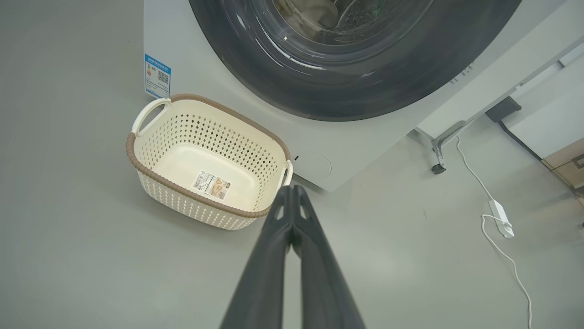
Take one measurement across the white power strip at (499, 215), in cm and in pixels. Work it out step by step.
True size: about 22.7 cm
Edge pixels: (493, 200), (509, 238)
Size in the image = sqrt((509 - 493)^2 + (238 - 200)^2) = 41 px
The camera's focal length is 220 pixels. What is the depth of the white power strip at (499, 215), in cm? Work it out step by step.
Depth = focal length * true size / size in the image = 220 * 22.7 / 41 = 121.8 cm
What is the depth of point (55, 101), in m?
0.498
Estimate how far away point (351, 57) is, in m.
0.410
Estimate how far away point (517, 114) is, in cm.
262.2
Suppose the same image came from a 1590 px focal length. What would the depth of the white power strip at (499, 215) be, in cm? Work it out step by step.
Depth = focal length * true size / size in the image = 1590 * 22.7 / 41 = 880.3 cm
